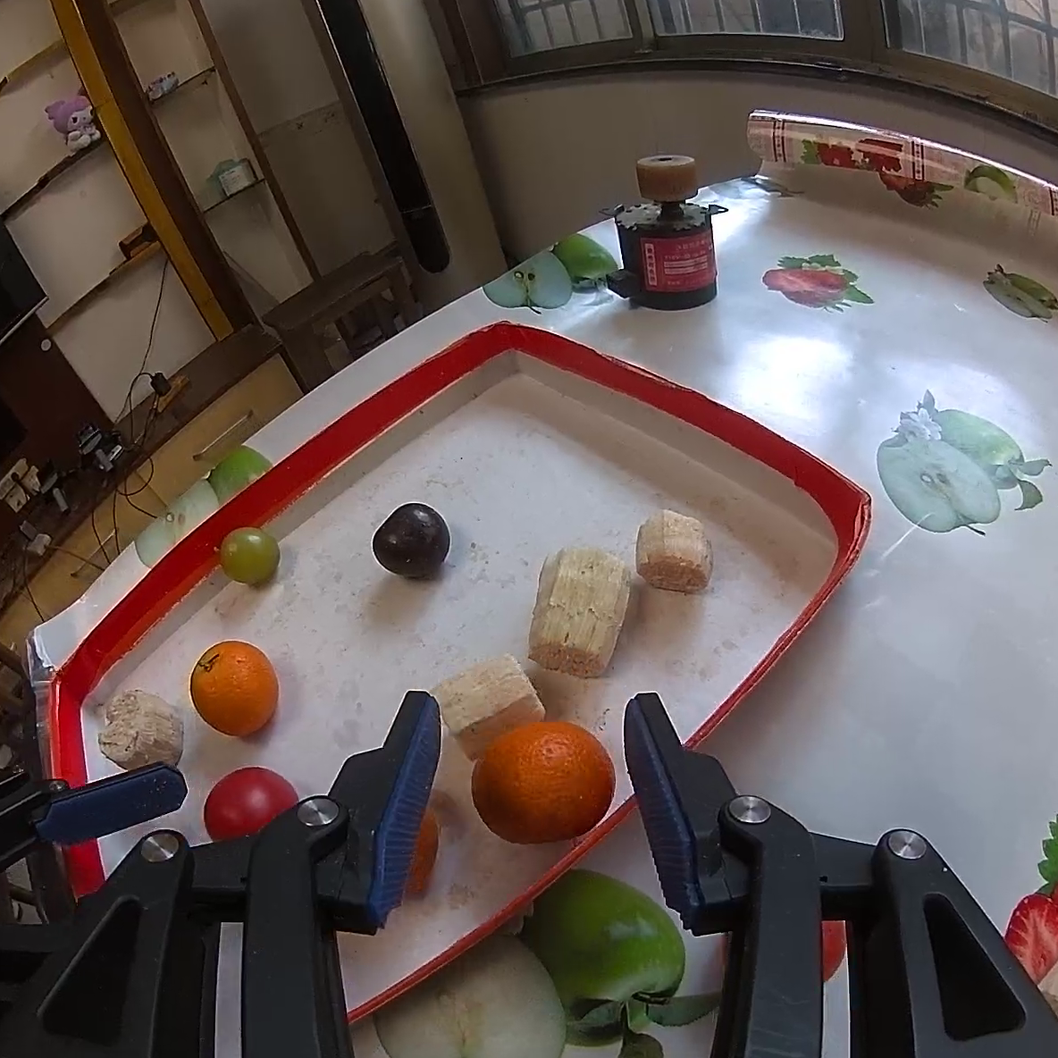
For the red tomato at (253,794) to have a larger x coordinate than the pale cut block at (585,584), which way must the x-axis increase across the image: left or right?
left

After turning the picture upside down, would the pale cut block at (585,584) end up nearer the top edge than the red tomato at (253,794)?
no

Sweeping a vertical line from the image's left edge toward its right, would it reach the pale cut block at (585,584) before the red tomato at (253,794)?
no

